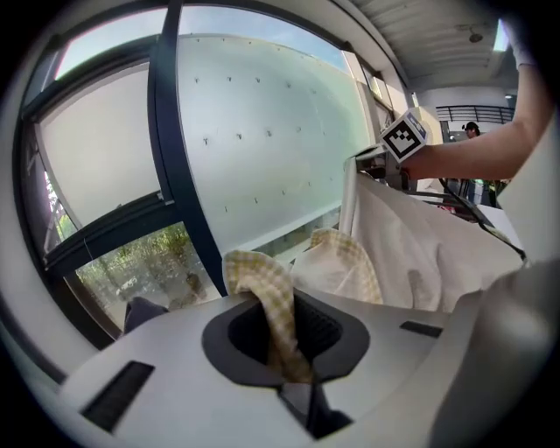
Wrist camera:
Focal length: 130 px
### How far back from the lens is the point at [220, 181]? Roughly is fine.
approximately 52 cm

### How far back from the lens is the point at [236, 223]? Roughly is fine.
approximately 60 cm

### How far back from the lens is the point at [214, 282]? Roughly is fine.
approximately 47 cm

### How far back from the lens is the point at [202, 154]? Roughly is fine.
approximately 46 cm

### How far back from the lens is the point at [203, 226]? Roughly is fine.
approximately 44 cm

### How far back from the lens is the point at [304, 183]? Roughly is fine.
approximately 75 cm

